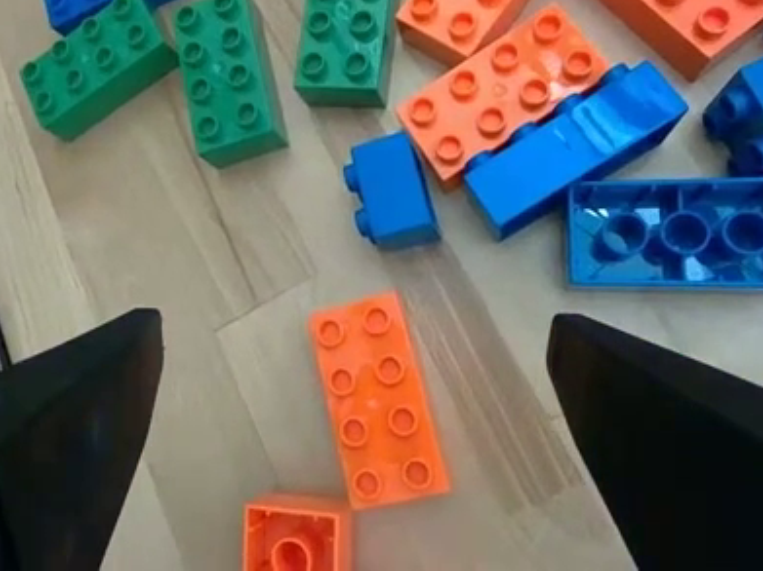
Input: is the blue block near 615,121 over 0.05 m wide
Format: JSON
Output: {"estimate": false}
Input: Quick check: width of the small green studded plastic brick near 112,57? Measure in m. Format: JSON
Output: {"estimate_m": 0.036}
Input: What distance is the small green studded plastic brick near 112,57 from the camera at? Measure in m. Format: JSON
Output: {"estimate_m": 0.253}
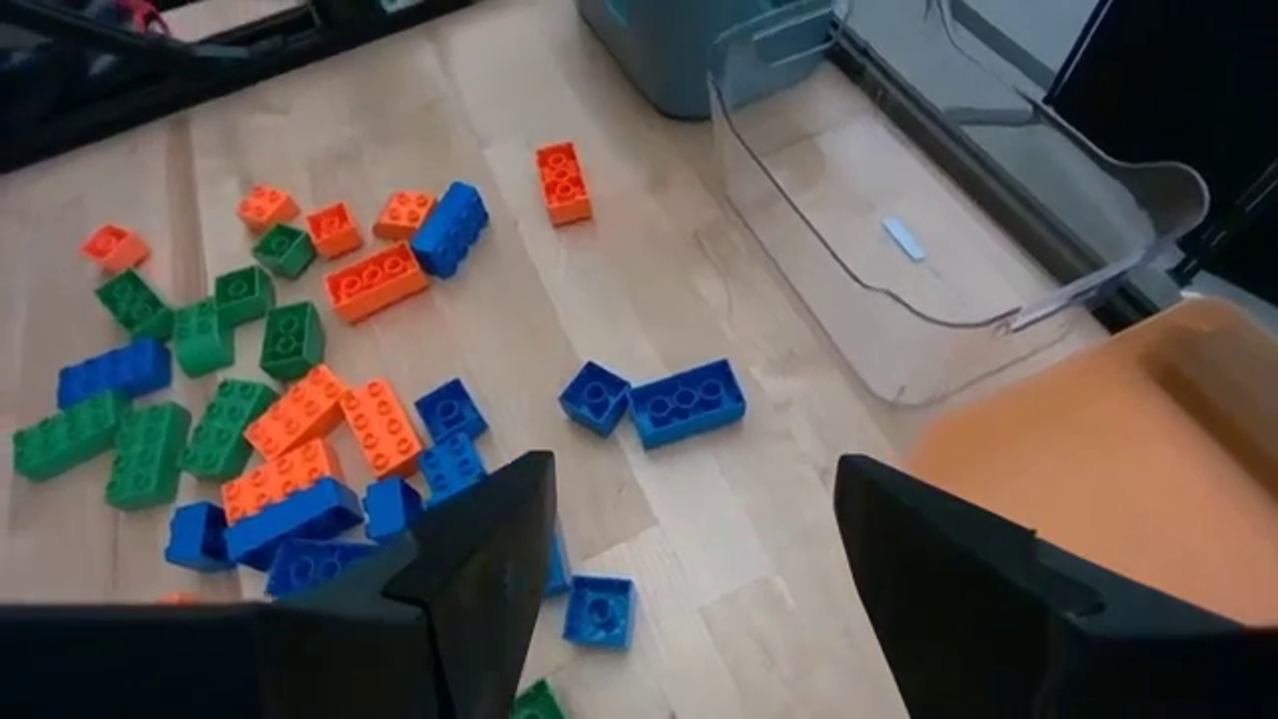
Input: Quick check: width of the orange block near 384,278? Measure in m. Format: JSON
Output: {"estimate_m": 0.038}
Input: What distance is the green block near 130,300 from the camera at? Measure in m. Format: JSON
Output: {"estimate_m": 0.464}
